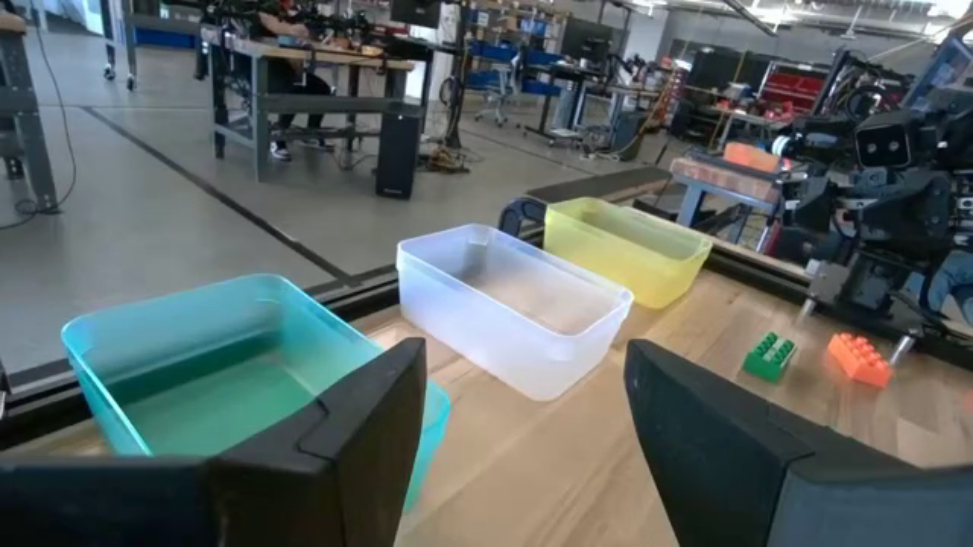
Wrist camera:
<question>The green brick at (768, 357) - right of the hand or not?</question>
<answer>Yes.</answer>
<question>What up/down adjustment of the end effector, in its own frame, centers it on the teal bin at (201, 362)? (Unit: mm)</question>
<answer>108 mm down.</answer>
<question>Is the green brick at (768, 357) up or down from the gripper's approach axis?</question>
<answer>Down.</answer>
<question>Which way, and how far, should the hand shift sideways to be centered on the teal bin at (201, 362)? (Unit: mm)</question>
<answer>203 mm to the left.</answer>
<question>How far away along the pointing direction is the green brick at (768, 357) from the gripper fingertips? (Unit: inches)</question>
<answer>Approx. 12.6 in.</answer>
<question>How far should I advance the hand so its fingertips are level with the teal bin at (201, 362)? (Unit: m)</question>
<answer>Approx. 0.189 m.</answer>
